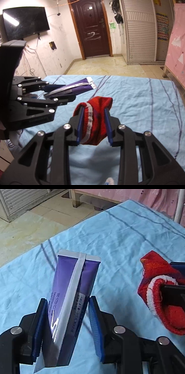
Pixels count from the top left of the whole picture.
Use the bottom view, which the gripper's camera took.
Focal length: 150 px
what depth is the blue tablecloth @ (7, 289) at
20.5 centimetres.

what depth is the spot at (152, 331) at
17.1 centimetres.

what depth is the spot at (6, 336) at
6.9 centimetres.

